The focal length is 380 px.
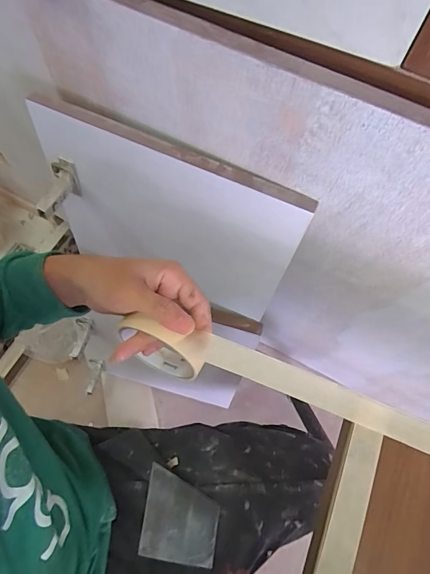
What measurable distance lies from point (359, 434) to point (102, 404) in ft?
2.240

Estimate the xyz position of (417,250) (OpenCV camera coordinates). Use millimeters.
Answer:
(203, -36, 377)

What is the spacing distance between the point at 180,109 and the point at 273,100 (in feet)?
0.325

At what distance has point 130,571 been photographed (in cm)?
49.4

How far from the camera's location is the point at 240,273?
1.629 feet

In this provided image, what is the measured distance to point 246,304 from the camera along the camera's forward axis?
56.2 cm

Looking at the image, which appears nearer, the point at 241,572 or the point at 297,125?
the point at 297,125

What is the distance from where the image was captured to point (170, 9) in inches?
11.61

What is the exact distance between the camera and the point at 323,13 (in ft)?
0.872

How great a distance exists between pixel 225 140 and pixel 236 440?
0.417 m

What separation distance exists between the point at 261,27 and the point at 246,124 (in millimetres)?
74

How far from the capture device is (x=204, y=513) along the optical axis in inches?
19.53

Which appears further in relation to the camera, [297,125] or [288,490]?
[288,490]

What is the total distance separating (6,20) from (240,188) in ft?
0.897

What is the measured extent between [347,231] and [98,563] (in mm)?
505

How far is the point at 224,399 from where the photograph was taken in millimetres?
854

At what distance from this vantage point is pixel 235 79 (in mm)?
300

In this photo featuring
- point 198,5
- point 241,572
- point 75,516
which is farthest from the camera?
point 241,572

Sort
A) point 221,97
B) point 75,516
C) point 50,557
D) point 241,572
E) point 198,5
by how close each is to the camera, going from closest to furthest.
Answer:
point 198,5 → point 221,97 → point 50,557 → point 75,516 → point 241,572

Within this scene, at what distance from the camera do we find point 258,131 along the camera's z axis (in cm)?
34.1

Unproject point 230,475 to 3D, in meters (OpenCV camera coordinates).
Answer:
(0.021, 0.261, 0.522)

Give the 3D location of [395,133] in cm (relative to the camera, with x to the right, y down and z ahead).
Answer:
(13.5, -11.5, 28.2)

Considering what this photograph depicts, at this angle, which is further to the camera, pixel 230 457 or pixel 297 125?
pixel 230 457
